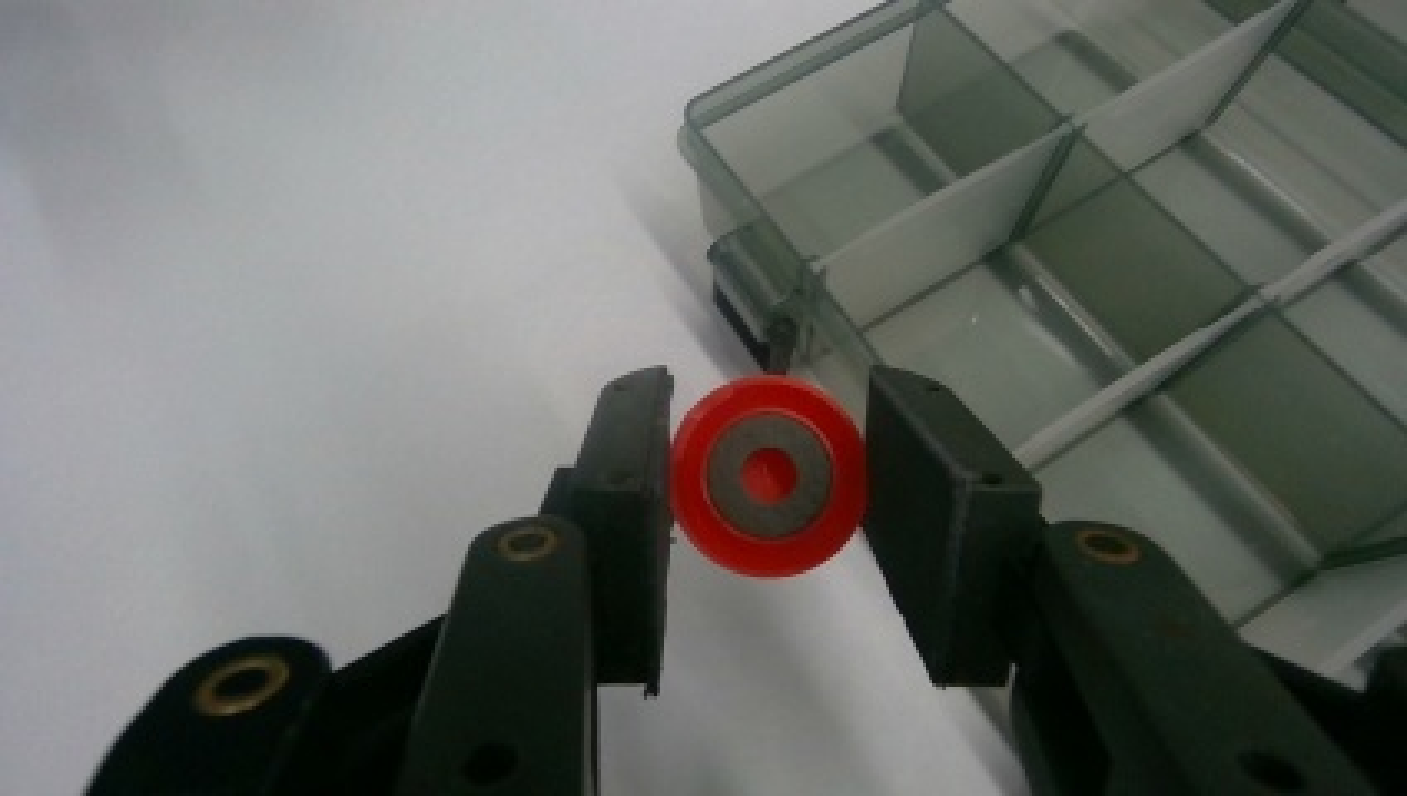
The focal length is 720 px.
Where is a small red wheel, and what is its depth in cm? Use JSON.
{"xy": [768, 449], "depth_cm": 9.0}
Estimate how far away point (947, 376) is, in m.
0.167
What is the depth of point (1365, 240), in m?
0.133
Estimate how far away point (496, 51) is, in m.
0.220
